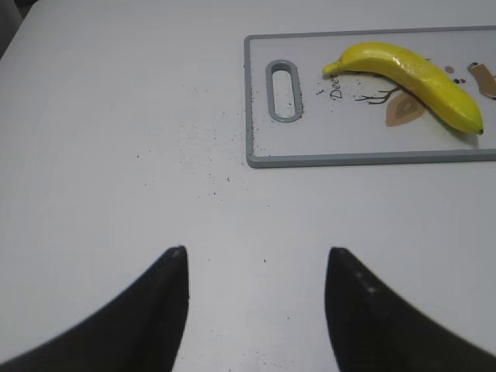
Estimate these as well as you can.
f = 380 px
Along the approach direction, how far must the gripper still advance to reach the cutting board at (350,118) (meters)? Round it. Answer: about 0.33 m
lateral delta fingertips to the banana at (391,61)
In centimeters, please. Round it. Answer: right: 16 cm
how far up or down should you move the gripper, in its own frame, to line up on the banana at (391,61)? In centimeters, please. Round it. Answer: up: 4 cm
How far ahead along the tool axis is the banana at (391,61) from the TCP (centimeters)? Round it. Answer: about 37 cm
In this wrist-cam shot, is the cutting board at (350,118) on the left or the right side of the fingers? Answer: right
